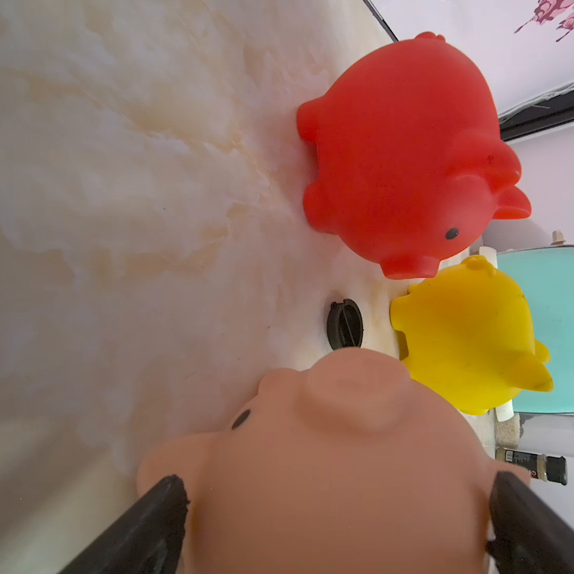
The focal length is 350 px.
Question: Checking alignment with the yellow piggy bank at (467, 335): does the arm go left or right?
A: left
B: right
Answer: B

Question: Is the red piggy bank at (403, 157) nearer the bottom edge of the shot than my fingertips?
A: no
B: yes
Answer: A

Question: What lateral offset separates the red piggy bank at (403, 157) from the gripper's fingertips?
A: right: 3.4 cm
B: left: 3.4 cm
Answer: A

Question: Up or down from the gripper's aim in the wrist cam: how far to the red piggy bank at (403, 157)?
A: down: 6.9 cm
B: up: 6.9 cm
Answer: B

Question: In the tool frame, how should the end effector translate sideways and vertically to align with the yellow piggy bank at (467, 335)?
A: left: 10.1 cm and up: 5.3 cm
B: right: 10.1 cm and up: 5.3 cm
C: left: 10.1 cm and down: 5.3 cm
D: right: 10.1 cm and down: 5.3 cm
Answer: D

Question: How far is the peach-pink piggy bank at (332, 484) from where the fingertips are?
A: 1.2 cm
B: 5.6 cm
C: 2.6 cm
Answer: A

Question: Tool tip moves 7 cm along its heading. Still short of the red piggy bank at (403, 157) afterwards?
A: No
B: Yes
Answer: B

